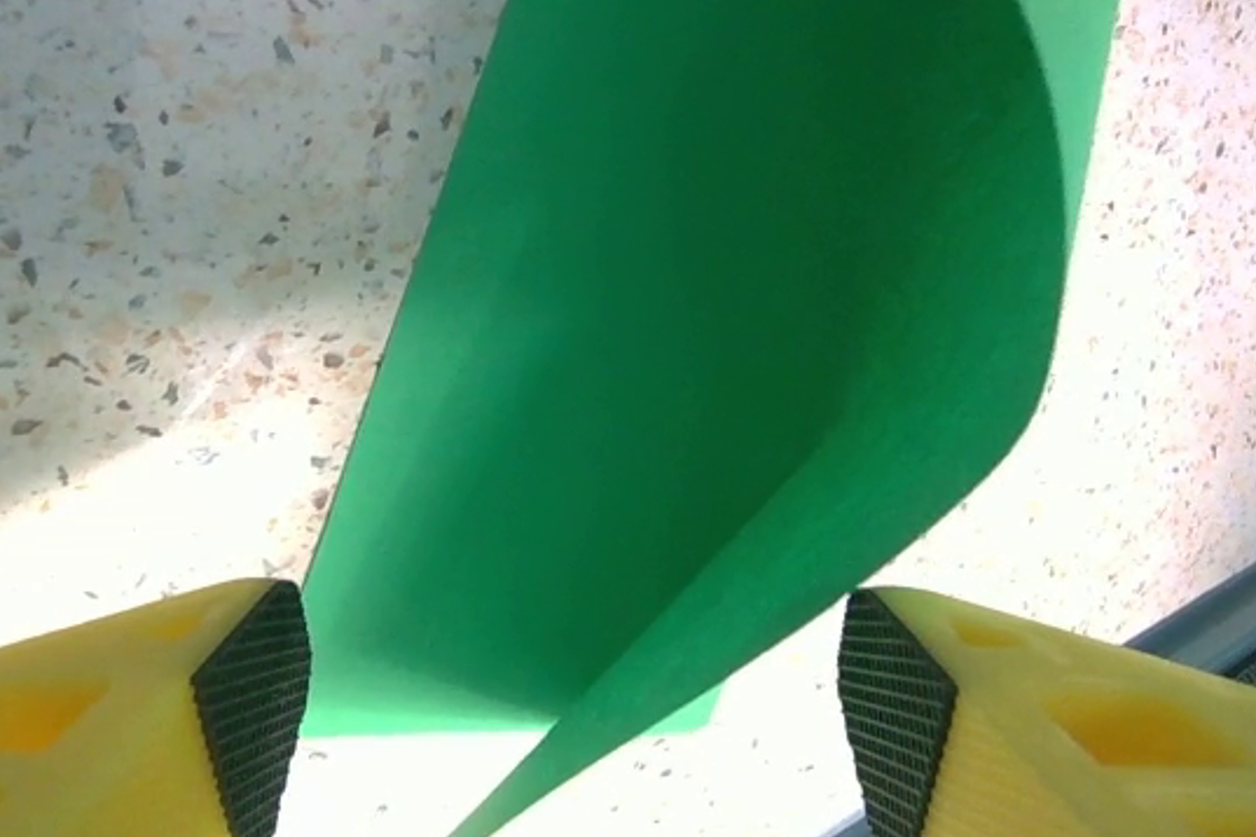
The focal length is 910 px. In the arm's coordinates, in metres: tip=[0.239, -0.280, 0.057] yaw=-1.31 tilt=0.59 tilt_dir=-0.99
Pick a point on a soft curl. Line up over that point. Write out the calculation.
Soft curl: at (843, 199)
Going straight down, the gripper lands at: (401, 450)
Offset right in the picture ~ 0.070 m
Offset up in the picture ~ 0.031 m
Picture right, in the arm's axes = (cos(yaw), sin(yaw)) = (cos(-1.31), sin(-1.31)) = (0.258, -0.966)
Picture up, in the arm's axes = (-sin(yaw), cos(yaw)) = (0.966, 0.258)
Move = offset right * picture right + offset up * picture up = 0.070 * (0.258, -0.966) + 0.031 * (0.966, 0.258) = (0.048, -0.060) m
Goal = tip + move = (0.239, -0.280) + (0.048, -0.060) = (0.287, -0.340) m
Length of the move = sqrt(0.048**2 + (-0.060)**2) = 0.077 m
Lined up before moving (within 0.02 m)? 0.077 >= 0.02, so no
